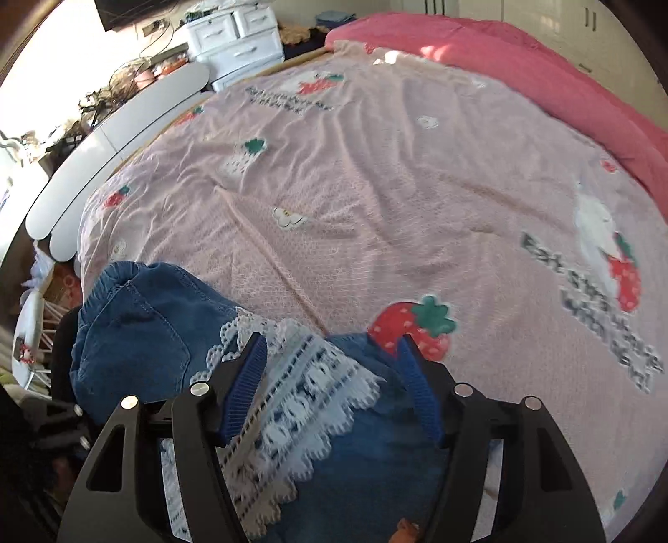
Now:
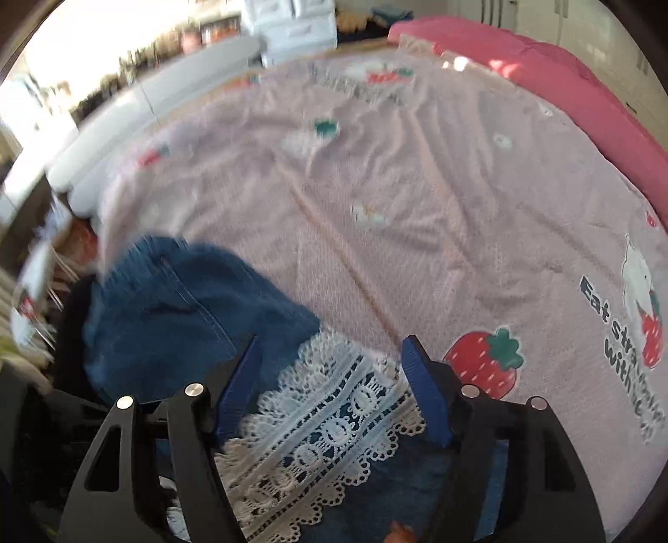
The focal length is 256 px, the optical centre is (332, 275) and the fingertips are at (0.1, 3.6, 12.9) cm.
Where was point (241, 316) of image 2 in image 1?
[186, 316]
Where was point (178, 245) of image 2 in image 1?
[137, 266]
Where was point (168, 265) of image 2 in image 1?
[130, 283]
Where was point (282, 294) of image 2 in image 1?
[219, 295]
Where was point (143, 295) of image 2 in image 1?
[113, 309]
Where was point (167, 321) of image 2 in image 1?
[133, 329]
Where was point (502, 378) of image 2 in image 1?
[432, 344]
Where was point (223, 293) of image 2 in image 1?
[172, 299]
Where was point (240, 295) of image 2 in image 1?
[184, 299]
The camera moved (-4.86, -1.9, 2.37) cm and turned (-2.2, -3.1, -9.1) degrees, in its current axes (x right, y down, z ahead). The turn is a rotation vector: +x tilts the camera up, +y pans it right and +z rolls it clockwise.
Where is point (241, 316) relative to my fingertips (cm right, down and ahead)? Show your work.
Same point in image 1: (186, 316)
Lens distortion: too large to triangulate
Estimated depth ≈ 16.3 cm
Right of the camera ≈ -6.1 cm
Down from the camera ≈ 2.8 cm
Offset = (right, down, depth) - fingertips = (-6.1, 2.8, 16.3) - (0.1, 3.6, 12.9) = (-6.2, -0.8, 3.4) cm
If I closed now, would that point be between the fingertips? no
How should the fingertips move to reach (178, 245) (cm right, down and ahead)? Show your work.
Same point in image 1: (137, 266)
Lens distortion: too large to triangulate
Estimated depth ≈ 17.2 cm
Right of the camera ≈ -11.9 cm
Down from the camera ≈ -2.3 cm
Offset = (right, down, depth) - fingertips = (-11.9, -2.3, 17.2) - (0.1, 3.6, 12.9) = (-12.0, -5.9, 4.3) cm
If I closed now, would that point be between the fingertips? no
